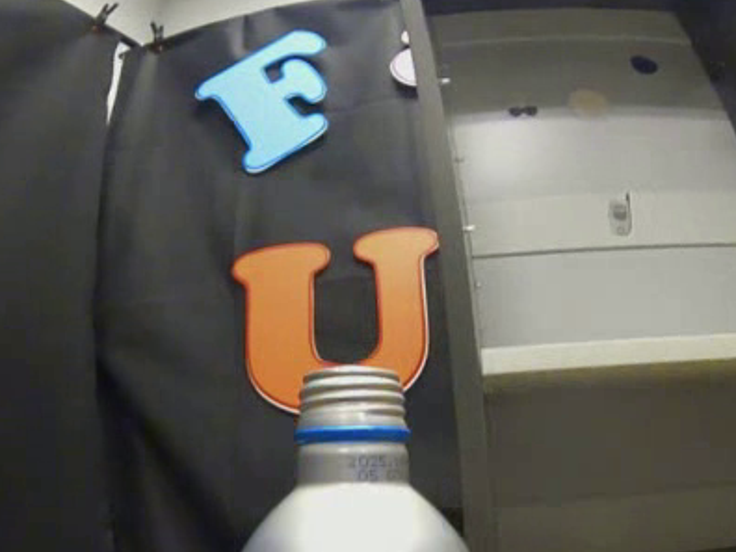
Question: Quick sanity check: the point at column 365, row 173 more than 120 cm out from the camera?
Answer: No

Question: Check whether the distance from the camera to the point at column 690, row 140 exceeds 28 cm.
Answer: Yes

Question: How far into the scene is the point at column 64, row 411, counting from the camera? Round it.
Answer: Roughly 77 cm

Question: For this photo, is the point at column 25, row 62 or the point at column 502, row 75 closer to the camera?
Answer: The point at column 502, row 75

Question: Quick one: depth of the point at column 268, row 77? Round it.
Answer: Roughly 110 cm

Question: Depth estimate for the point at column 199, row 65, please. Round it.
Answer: Roughly 115 cm

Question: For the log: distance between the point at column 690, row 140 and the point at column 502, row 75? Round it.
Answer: Roughly 24 cm

